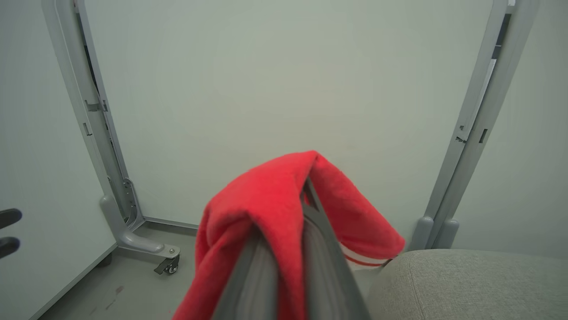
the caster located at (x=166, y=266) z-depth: 0.650 meters
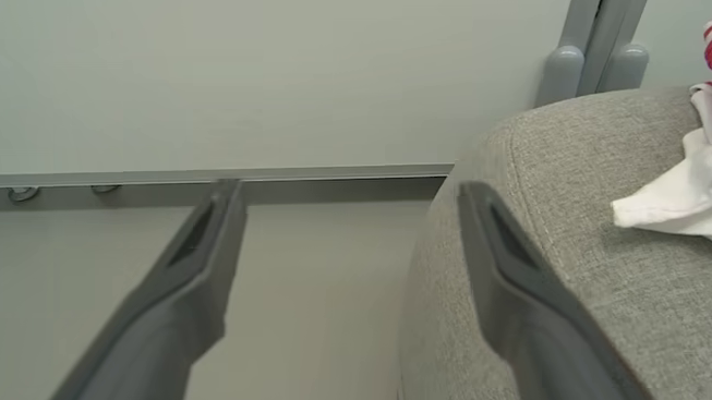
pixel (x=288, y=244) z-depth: 0.660 meters
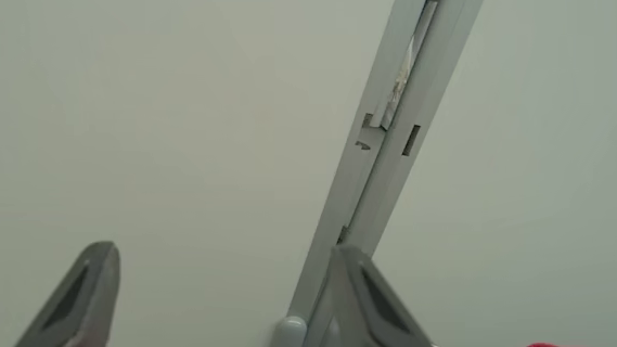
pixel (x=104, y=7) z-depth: 0.463 meters
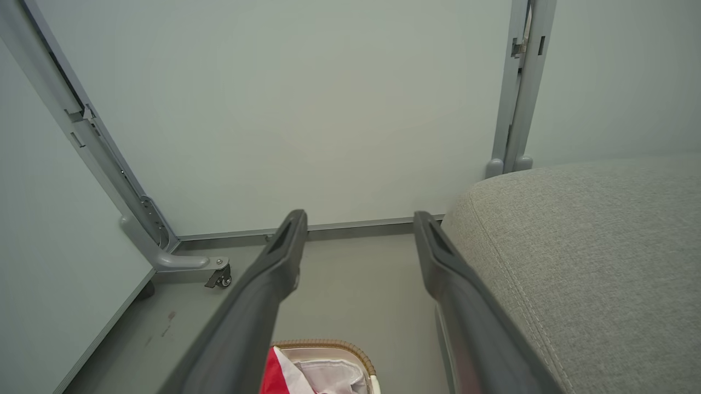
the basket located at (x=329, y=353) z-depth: 0.422 meters
